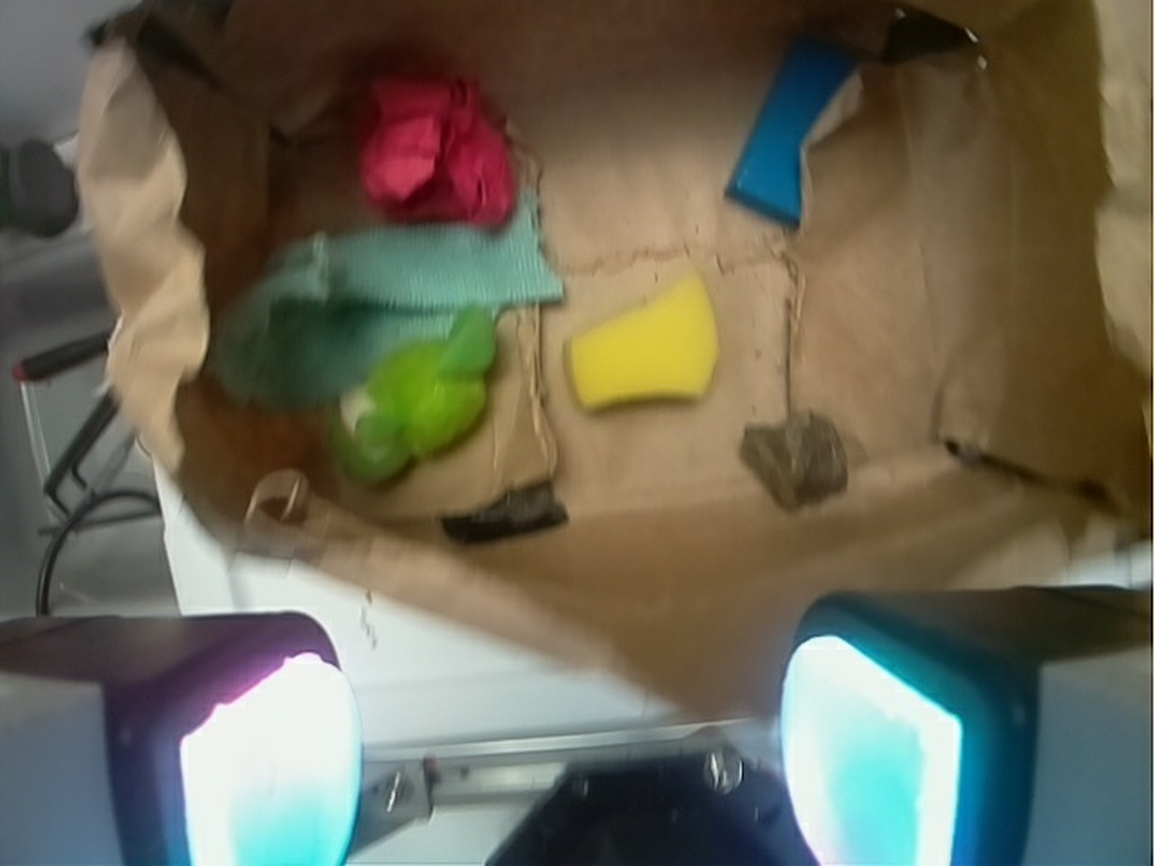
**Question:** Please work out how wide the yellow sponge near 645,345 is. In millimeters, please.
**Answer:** 35 mm, roughly.

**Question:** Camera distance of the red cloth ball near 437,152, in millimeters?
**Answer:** Somewhere near 188 mm.

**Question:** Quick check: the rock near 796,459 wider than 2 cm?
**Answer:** Yes

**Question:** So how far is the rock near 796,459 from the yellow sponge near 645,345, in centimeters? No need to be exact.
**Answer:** Best guess: 7 cm.

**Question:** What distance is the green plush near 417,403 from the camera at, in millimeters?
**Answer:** Depth: 210 mm.

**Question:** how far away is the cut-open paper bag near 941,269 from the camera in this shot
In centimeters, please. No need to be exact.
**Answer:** Around 22 cm.

